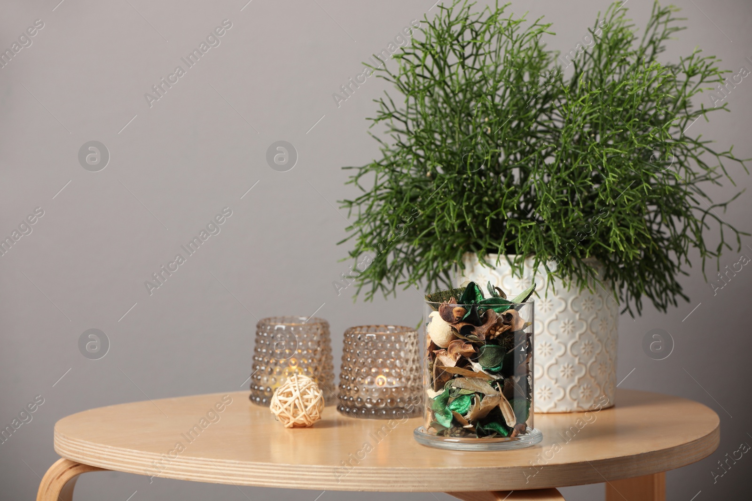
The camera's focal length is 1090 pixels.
Does the rattan decorative ball at (298, 402) measure less than 3 cm from side to side? no
Judging by the image, how wide do you think the glass jar at (477, 376) is? Answer in a sentence. The breadth of the glass jar at (477, 376) is about 12.1 cm.
quick check: the glass jar at (477, 376) or the white ceramic pot closer to cam? Answer in a sentence. Looking at the glass jar at (477, 376) and the white ceramic pot, what sits nearer the lens is the glass jar.
dist the rattan decorative ball at (298, 402) to the white ceramic pot at (562, 335)? Answer in a sentence. The rattan decorative ball at (298, 402) and the white ceramic pot at (562, 335) are 27.6 cm apart.
